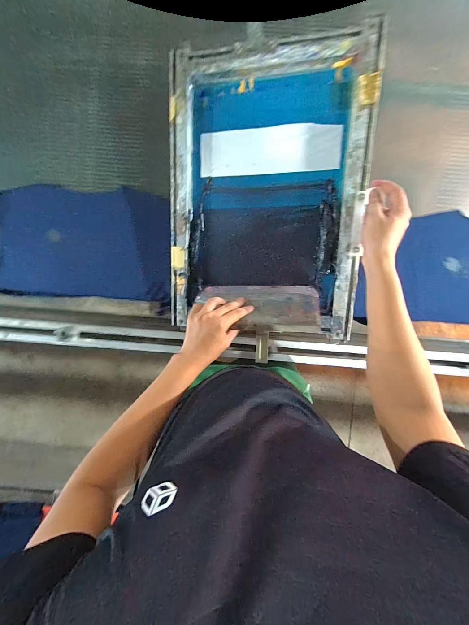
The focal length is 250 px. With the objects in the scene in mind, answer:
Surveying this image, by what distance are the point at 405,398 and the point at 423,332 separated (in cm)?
138.8

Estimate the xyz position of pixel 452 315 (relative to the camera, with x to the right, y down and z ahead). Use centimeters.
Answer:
(55.3, 0.9, 64.7)

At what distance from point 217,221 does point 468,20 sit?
778 mm

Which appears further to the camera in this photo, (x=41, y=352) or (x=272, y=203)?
(x=41, y=352)

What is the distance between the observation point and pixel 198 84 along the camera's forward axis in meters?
0.521

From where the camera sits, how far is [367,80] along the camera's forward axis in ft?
1.476

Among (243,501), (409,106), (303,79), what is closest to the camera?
(243,501)

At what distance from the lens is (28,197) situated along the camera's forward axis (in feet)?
2.125

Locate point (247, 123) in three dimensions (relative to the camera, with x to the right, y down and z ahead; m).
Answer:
(0.029, -0.416, 0.562)

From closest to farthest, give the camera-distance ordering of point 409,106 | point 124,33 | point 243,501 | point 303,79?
1. point 243,501
2. point 303,79
3. point 124,33
4. point 409,106

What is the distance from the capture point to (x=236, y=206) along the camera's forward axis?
56.4 cm

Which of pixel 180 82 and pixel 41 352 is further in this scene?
pixel 41 352

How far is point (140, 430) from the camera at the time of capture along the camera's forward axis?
38.7cm

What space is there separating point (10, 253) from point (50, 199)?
6.98 inches

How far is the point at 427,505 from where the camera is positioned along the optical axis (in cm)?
19.6

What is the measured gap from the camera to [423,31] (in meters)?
0.664

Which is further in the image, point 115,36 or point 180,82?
point 115,36

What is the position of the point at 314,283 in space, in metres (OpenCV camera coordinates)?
(0.174, -0.064, 0.550)

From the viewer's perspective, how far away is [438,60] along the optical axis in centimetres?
66.3

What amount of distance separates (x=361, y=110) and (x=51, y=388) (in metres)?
2.002

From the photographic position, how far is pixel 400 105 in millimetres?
749

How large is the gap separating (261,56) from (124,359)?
4.829 ft

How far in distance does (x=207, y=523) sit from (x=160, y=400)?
240mm
